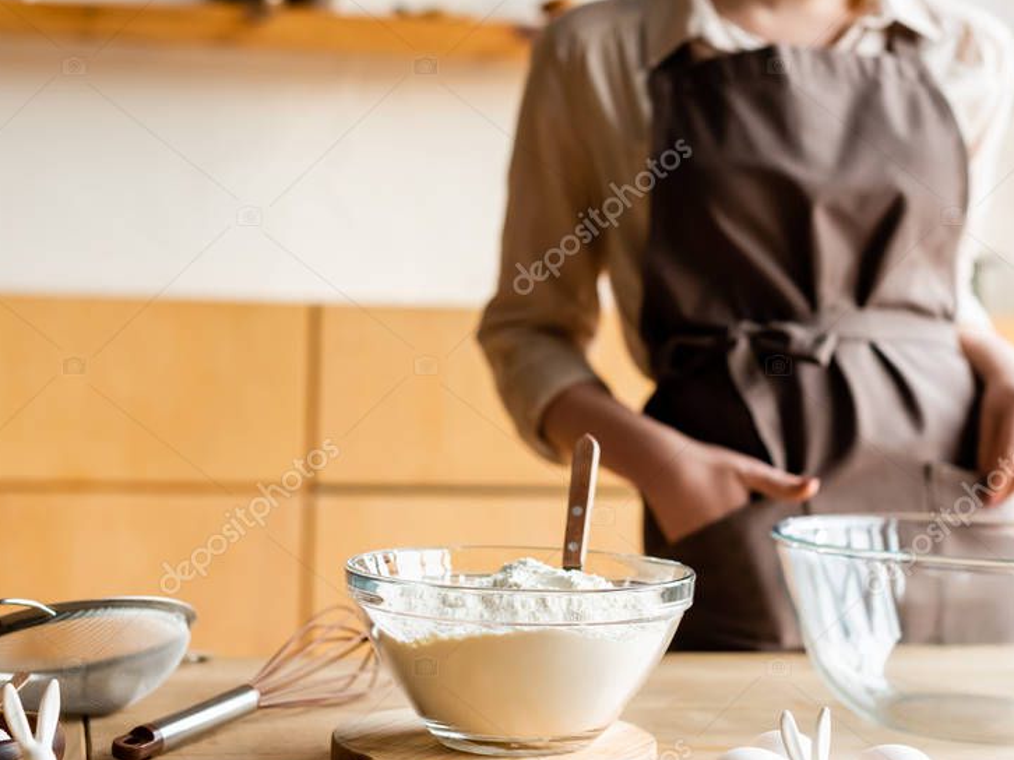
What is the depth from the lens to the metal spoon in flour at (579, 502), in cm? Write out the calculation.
Edges: (588, 435), (572, 571)
True size across the view ≈ 7.4 cm
Size in pixels = √((588 − 572)² + (571 − 435)²) = 137 px
Focal length ≈ 1440 px
Depth = focal length × true size / size in pixels = 1440 × 7.4 / 137 = 77.8 cm
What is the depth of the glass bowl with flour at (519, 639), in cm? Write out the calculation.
Edges: (345, 584), (695, 584)
True size across the view ≈ 16.7 cm
Size in pixels = 695 − 345 = 350 px
Depth = focal length × true size / size in pixels = 1440 × 16.7 / 350 = 68.7 cm
